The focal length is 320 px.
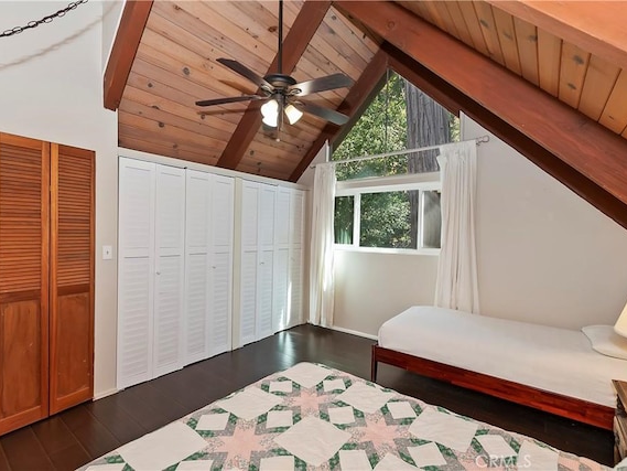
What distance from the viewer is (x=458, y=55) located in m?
2.09

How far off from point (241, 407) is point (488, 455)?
1.04 meters

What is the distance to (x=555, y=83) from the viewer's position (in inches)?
63.1

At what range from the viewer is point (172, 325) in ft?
10.6

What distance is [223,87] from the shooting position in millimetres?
3226

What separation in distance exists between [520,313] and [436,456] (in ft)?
8.68

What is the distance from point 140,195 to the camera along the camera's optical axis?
115 inches

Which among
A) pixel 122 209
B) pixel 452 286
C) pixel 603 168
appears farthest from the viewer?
pixel 452 286

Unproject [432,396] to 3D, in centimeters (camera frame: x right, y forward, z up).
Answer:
(102, 278, -138)

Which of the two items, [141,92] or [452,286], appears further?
[452,286]

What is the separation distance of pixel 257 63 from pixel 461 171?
2.40 m

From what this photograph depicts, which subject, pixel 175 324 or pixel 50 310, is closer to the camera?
pixel 50 310

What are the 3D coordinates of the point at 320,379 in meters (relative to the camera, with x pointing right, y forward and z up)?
(0.04, 1.84, -0.82)

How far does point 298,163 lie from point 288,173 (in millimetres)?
220

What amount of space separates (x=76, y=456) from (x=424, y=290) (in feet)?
11.4

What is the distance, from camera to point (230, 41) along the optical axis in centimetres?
290

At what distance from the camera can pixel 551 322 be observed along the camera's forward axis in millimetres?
3155

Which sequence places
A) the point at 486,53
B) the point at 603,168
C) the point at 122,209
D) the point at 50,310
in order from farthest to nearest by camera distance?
1. the point at 122,209
2. the point at 50,310
3. the point at 486,53
4. the point at 603,168

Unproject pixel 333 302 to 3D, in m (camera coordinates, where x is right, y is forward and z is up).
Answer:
(0.28, 4.62, -0.96)

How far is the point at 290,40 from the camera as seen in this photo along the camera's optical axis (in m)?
3.10

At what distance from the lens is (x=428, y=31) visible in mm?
2230

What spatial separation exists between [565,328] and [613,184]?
2.14 metres
